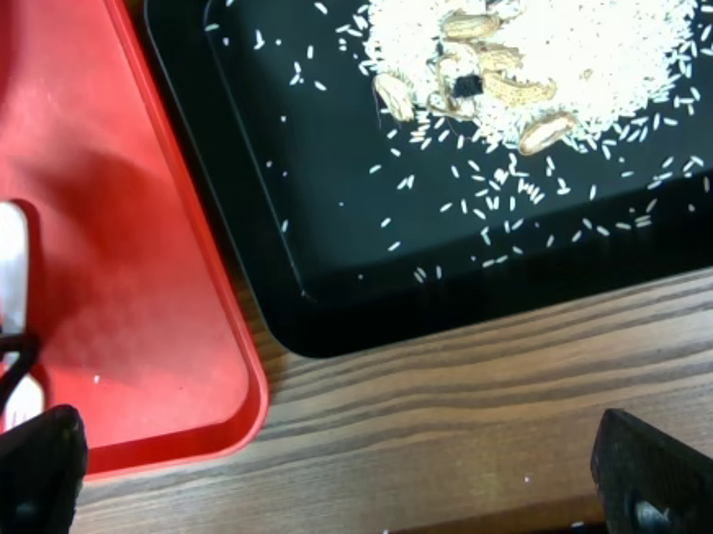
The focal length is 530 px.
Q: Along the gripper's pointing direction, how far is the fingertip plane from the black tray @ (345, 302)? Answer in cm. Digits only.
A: 16.9
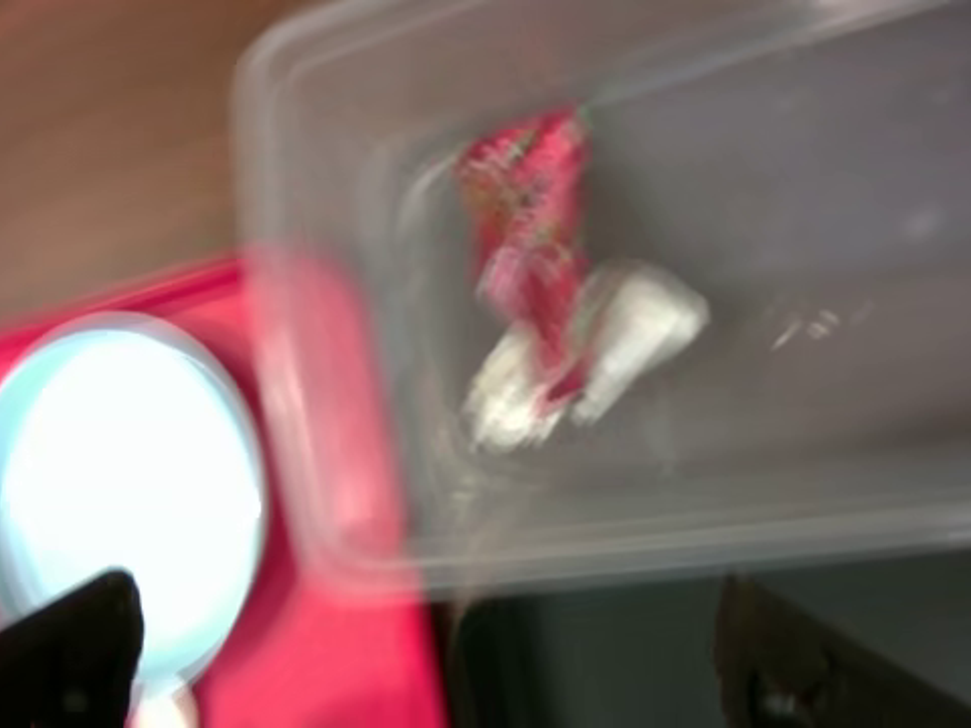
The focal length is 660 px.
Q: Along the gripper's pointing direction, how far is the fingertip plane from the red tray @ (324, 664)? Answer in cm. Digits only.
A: 14.5
